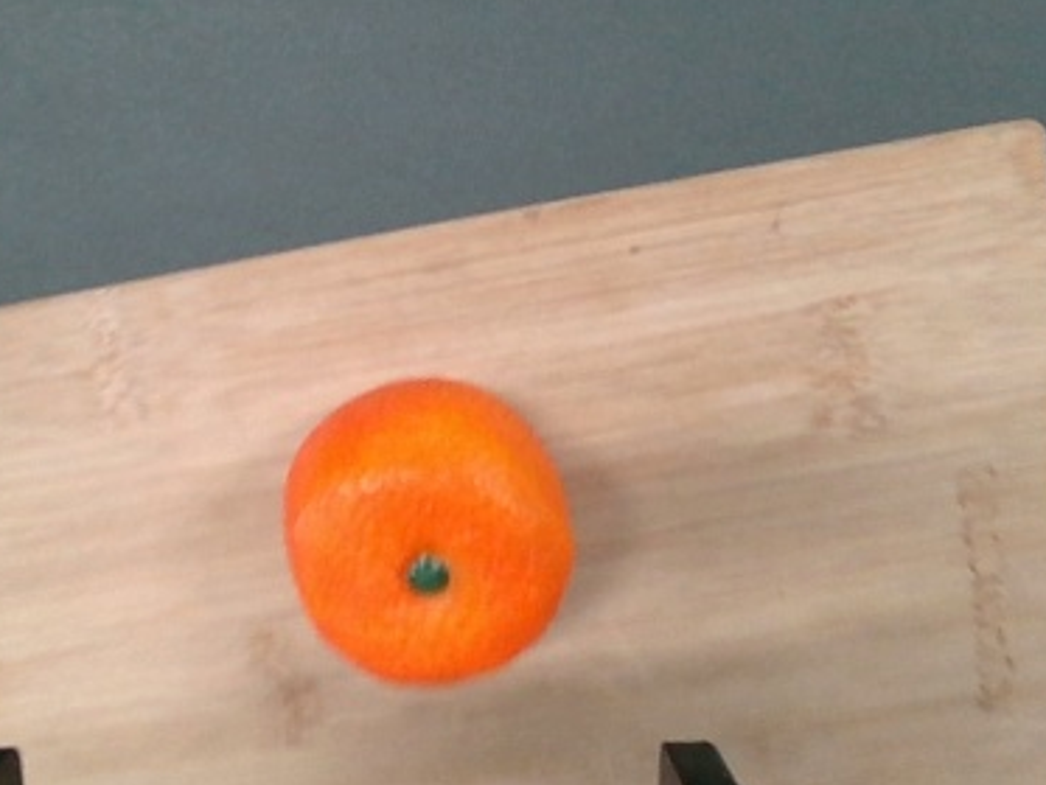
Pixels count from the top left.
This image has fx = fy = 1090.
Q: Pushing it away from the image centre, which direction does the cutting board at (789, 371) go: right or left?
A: Right
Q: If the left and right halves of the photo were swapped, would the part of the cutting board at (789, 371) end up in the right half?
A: No
